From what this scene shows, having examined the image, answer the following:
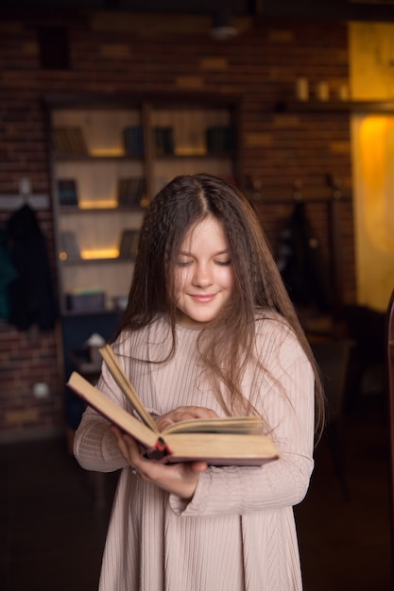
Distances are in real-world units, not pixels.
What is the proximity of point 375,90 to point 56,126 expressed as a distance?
2.69 meters

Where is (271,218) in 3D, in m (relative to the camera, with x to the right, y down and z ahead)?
(0.62, -0.64, 5.66)

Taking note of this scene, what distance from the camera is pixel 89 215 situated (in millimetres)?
5195

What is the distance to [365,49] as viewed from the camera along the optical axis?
5.73 m

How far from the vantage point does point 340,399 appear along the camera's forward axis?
3652mm

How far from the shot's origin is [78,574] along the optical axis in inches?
114

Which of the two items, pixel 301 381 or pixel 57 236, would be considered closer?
pixel 301 381

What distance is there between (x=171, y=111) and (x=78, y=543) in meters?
3.40

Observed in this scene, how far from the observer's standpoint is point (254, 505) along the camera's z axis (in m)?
1.06

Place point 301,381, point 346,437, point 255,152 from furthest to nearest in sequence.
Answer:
point 255,152 > point 346,437 > point 301,381

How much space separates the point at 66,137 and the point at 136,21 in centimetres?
108

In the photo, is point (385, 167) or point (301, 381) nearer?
point (301, 381)

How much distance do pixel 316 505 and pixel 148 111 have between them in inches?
121

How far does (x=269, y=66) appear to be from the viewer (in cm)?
554

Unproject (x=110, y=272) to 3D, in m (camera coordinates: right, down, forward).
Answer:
(-0.67, -0.18, 5.26)

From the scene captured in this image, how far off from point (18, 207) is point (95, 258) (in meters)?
0.67

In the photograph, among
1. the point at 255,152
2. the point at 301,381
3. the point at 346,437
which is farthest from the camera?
the point at 255,152

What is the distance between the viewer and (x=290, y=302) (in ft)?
4.20

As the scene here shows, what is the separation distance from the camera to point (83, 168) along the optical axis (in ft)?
17.0

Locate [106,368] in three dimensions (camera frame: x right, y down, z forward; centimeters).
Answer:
(-17, 14, 129)

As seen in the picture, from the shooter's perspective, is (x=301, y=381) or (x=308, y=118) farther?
(x=308, y=118)

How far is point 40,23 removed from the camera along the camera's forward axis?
500cm

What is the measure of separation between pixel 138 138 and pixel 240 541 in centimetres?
431
